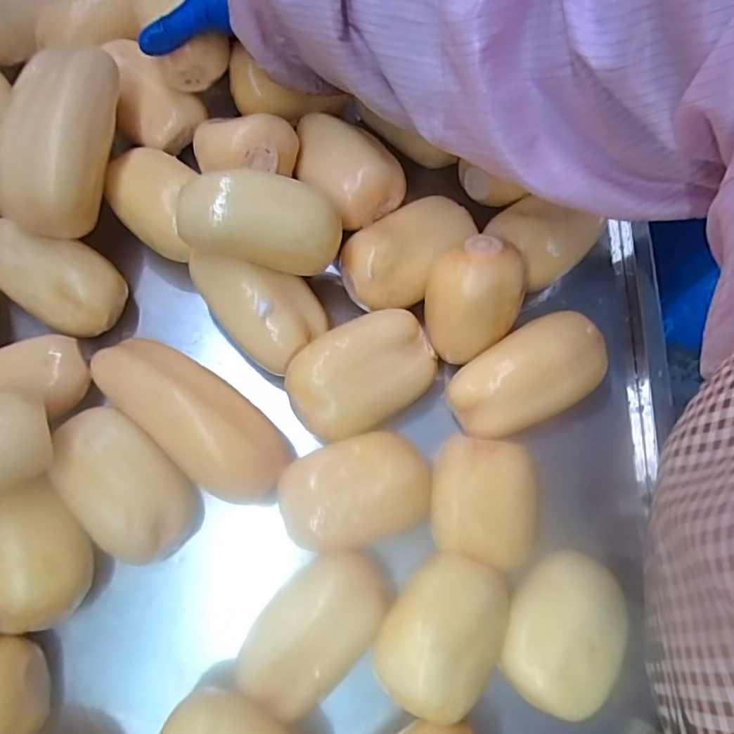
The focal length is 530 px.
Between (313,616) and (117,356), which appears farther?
(117,356)

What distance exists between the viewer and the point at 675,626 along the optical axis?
233mm

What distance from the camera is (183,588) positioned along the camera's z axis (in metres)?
0.440

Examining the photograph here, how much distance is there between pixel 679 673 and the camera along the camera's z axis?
8.94 inches

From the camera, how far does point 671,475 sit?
0.242 m

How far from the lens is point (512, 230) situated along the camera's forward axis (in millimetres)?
468

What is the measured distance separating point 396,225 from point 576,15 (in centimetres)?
23.2

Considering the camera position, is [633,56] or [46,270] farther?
[46,270]

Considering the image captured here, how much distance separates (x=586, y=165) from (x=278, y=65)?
0.853 ft

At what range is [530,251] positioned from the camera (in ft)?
1.525

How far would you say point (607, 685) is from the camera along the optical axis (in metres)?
0.378

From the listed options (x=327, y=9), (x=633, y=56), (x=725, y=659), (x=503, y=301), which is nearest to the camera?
(x=725, y=659)

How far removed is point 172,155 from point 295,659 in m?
0.454

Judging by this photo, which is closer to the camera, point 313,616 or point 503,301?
point 313,616

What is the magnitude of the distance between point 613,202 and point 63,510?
441 millimetres

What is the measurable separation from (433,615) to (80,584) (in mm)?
257

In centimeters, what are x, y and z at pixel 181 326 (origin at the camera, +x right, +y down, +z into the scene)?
(-17.8, -3.9, 51.0)

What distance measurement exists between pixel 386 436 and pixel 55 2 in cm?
51.6

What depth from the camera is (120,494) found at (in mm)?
402

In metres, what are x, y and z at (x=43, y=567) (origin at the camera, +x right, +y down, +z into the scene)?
(-0.228, 0.142, 0.374)

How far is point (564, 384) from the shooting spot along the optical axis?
1.427 feet

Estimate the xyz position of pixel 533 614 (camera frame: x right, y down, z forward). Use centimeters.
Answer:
(12.7, 18.9, 40.4)

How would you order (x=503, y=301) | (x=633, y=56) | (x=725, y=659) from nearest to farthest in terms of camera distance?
1. (x=725, y=659)
2. (x=633, y=56)
3. (x=503, y=301)
